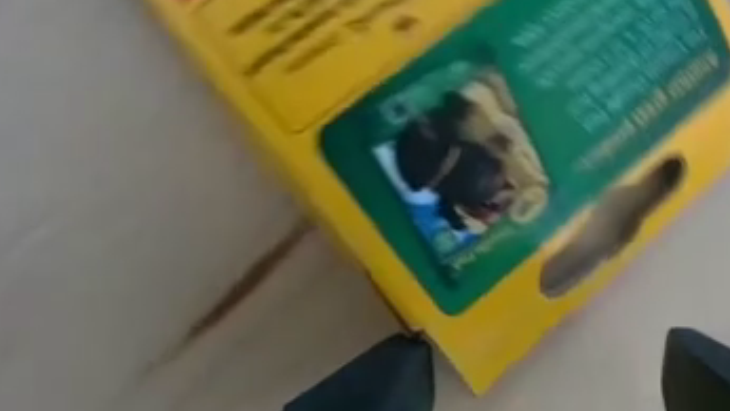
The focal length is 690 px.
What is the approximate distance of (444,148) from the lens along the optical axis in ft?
0.298

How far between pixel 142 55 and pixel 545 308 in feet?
0.205

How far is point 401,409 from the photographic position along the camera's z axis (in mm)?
84

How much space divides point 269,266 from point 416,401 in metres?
0.027

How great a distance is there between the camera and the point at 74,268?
0.088 meters

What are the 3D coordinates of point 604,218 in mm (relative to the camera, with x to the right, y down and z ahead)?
(36, 2, 97)

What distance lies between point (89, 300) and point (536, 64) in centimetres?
6.4

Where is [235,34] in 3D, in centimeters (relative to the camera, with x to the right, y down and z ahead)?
(-1.5, -2.0, 8.5)

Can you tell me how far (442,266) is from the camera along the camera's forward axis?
93 millimetres

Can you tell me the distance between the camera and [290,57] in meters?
0.086

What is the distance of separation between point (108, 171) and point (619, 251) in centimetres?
7.0

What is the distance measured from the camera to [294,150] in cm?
8.8

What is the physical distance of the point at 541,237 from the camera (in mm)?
95

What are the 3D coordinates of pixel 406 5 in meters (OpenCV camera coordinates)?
(0.006, -0.025, 0.088)

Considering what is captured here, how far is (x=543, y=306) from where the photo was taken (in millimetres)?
97

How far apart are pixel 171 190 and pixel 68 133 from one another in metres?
0.013

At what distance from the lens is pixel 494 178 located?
0.093 meters
